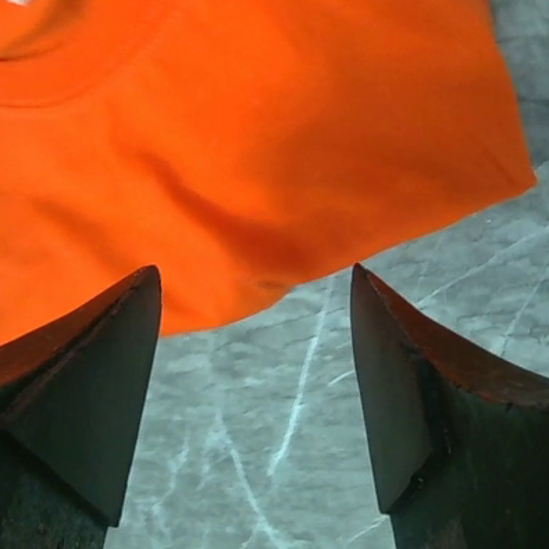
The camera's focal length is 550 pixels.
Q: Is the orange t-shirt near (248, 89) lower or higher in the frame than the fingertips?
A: higher
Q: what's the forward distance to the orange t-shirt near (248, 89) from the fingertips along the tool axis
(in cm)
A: around 6.8 cm
